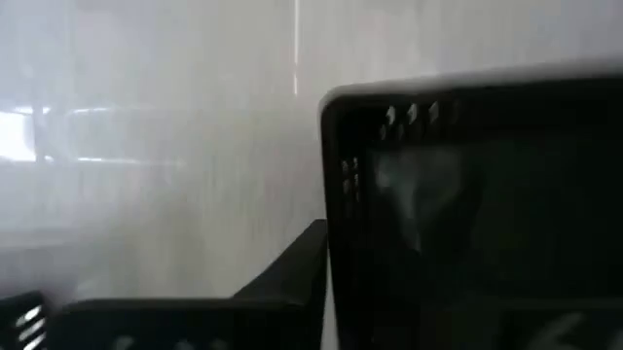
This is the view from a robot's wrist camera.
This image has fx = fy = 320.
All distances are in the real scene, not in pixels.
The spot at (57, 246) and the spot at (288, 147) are 5.1 in apart.
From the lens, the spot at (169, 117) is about 6.1 in away.
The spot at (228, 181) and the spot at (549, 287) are 6.1 in apart.
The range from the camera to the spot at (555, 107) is 5.4 in.
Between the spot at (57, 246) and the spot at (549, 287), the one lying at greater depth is the spot at (57, 246).
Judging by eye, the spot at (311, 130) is 5.8 in from the camera.
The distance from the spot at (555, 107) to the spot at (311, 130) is 4.3 in.
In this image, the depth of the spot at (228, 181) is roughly 6.0 in.
